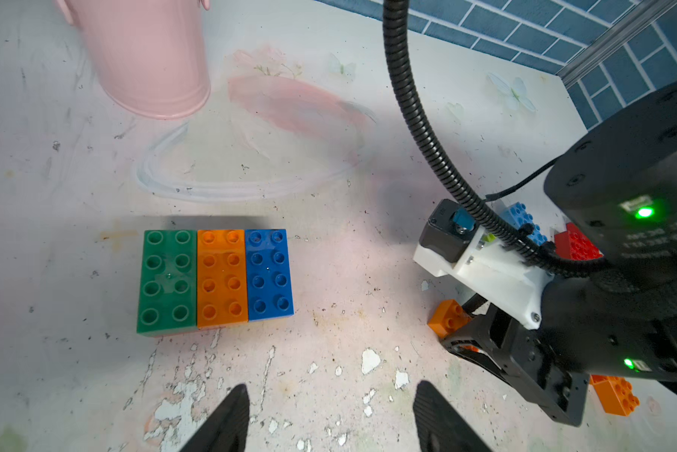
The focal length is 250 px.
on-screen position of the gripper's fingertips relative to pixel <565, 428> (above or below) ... above
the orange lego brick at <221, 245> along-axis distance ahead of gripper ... 10.1cm
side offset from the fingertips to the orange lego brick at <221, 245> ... left: 8.1cm
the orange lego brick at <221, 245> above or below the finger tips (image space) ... above
